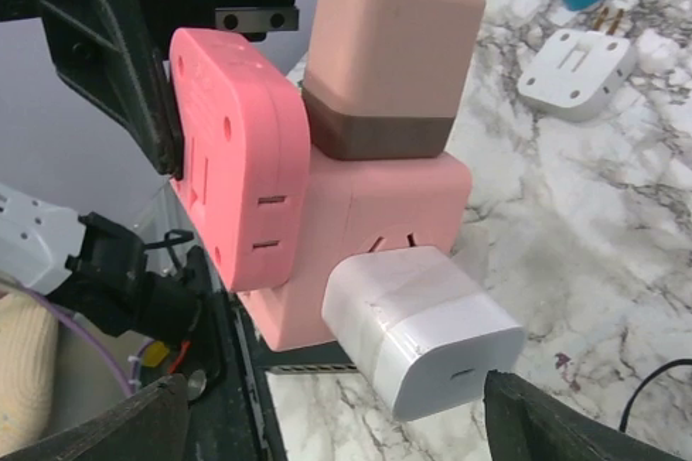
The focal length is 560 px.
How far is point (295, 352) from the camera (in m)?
0.435
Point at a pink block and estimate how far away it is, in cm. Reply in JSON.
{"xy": [241, 188], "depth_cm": 12.5}
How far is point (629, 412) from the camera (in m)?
0.274
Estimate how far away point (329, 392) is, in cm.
41.9
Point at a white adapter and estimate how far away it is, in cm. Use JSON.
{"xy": [423, 333], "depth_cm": 13.5}
